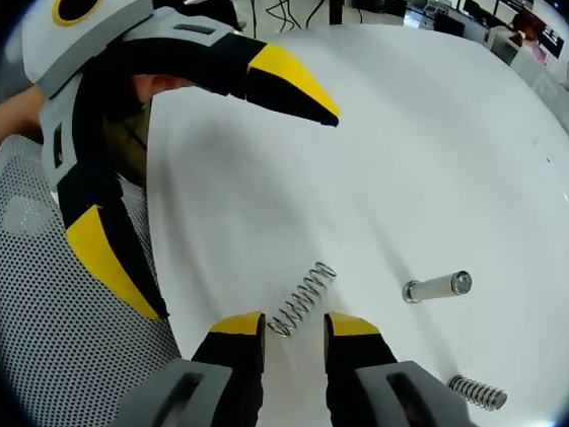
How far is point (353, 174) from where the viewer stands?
162 mm

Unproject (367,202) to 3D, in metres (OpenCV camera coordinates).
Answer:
(0.061, -0.009, 0.150)

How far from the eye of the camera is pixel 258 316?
0.099 metres

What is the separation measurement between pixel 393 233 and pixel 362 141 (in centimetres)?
8.7

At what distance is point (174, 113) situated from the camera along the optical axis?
23.3 cm

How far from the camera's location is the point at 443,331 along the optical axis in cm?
10.2

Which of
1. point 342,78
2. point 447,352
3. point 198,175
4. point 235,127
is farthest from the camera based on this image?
point 342,78

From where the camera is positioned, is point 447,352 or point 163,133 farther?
point 163,133

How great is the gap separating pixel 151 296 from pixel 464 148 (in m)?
0.280

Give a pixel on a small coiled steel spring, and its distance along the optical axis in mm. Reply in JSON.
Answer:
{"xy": [301, 298], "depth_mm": 128}

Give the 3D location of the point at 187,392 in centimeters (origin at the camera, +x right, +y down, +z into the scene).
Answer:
(-3.0, 5.5, 4.4)

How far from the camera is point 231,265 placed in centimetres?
14.2

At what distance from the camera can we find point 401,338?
0.107 metres

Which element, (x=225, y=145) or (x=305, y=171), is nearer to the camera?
(x=305, y=171)

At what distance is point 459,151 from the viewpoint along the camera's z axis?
0.162m

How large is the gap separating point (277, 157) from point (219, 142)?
63 millimetres

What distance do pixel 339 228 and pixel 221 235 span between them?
0.277ft

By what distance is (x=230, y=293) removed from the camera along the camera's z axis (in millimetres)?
134
